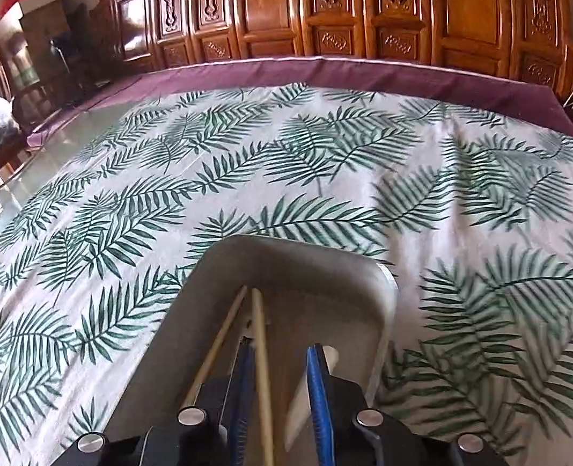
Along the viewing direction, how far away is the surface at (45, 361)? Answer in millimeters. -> Close to 223mm.
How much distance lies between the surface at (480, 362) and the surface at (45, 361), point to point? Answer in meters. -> That's roughly 0.352m.
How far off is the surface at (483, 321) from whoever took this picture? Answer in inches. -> Roughly 7.8in.
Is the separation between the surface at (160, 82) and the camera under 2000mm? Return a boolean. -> true
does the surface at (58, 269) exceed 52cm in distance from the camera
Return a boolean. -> false
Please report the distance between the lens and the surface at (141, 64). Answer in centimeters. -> Depth: 134.1cm.
